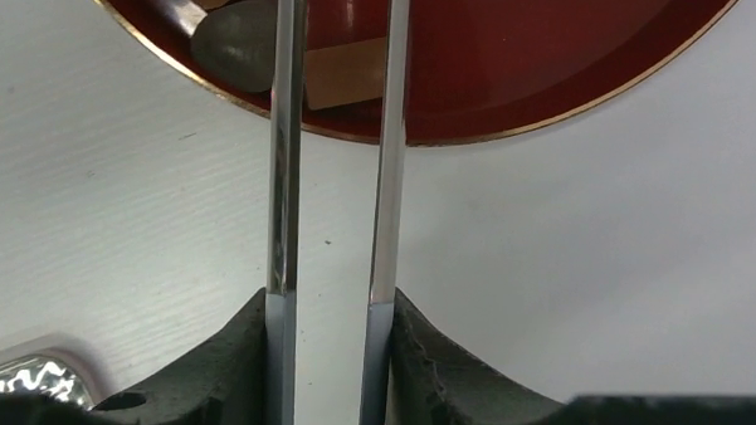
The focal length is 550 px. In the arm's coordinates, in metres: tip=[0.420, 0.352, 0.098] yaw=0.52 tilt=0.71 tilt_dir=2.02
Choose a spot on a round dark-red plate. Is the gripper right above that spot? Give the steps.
Round dark-red plate: at (542, 32)
Spot straight below the gripper: (317, 240)
Gap right in the image ≈ 0.090 m
Gap up in the image ≈ 0.086 m
Image right, in the arm's axes = (cos(yaw), sin(yaw)) = (cos(0.52), sin(0.52)) = (0.868, 0.497)
Image up, in the arm's axes = (-sin(yaw), cos(yaw)) = (-0.497, 0.868)
Move = gap right × image right + gap up × image up = 0.090 × (0.868, 0.497) + 0.086 × (-0.497, 0.868) = (0.035, 0.119) m
New position = tip + move = (0.420, 0.352) + (0.035, 0.119) = (0.455, 0.471) m
Length of the move = √(0.035² + 0.119²) = 0.124 m
Lined up (within 0.02 m)? 0.124 ≥ 0.02, so no
